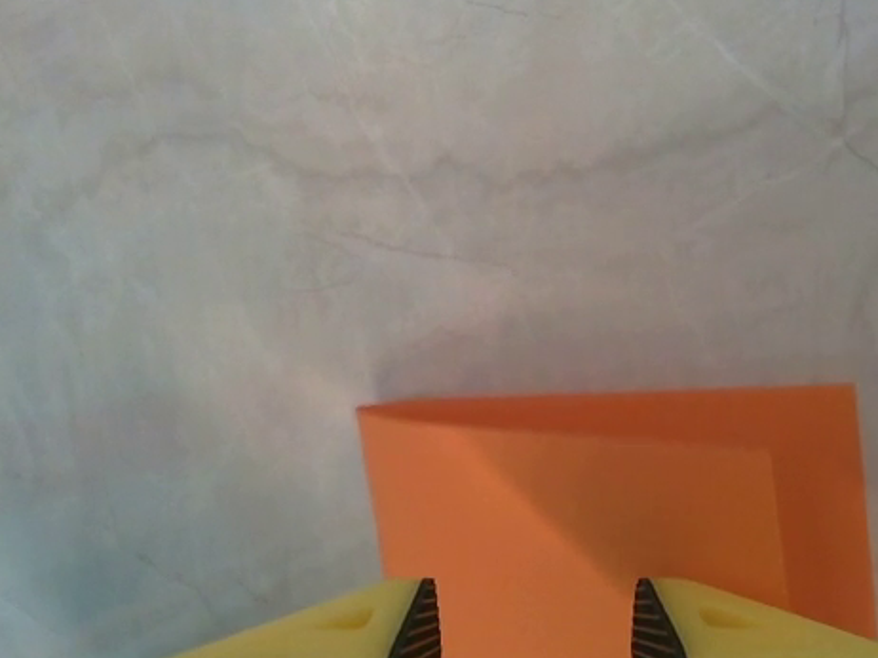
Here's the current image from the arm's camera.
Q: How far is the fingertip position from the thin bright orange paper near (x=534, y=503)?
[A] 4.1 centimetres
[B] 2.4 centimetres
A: A
